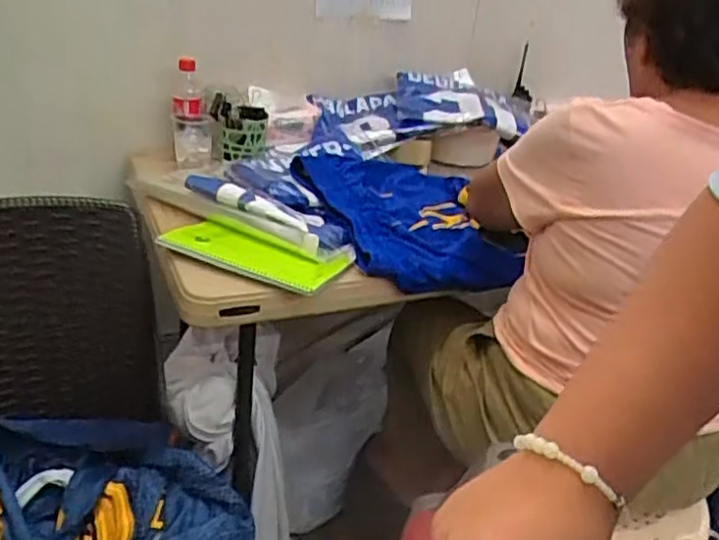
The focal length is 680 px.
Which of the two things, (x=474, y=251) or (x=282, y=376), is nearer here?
(x=474, y=251)

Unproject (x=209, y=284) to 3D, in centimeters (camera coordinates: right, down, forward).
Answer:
(-19.8, 1.9, 89.6)

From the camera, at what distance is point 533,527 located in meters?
0.312

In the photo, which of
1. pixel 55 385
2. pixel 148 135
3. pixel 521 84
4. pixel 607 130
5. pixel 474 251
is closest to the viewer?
pixel 607 130

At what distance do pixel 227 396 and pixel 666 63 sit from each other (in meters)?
0.752

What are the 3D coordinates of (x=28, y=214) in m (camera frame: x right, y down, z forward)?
(-0.427, -0.072, 0.877)

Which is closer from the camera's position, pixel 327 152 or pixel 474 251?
pixel 474 251

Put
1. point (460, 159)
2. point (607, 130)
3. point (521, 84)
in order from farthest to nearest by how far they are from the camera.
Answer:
1. point (521, 84)
2. point (460, 159)
3. point (607, 130)

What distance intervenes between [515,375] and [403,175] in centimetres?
45.9

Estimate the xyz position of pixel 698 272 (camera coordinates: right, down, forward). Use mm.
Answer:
(167, 1, 334)

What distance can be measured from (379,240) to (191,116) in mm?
438

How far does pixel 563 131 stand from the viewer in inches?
31.24

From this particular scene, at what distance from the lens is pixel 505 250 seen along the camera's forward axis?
106.0 centimetres

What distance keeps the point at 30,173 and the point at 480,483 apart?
47.84 inches

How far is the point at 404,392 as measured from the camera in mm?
1202

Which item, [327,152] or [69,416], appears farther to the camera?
[327,152]

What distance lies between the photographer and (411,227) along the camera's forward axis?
3.422ft

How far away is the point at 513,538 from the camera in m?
0.307

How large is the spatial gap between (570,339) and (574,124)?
0.253 m

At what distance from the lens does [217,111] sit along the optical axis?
1.249m

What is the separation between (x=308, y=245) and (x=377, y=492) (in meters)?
0.772

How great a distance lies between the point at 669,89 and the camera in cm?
81.0

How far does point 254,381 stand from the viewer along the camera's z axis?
106.9 cm
